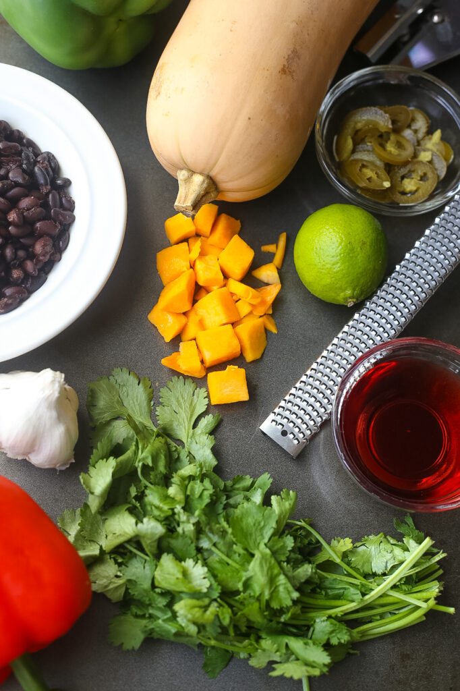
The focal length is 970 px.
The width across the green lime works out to 55 mm.
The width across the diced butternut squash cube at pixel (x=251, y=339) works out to 18 mm.
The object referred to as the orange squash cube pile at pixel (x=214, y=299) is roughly 125 mm long.
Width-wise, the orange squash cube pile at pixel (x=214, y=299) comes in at 78 mm.
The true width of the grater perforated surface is 24 mm.
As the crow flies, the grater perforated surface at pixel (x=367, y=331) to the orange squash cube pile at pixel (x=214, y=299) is 96 mm.
